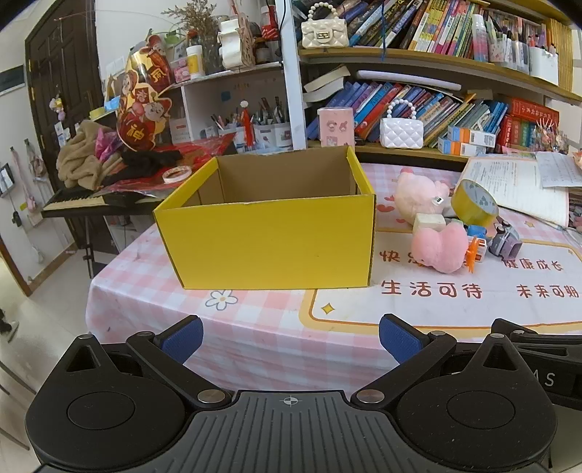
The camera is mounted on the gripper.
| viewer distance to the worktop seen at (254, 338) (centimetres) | 28.3 |
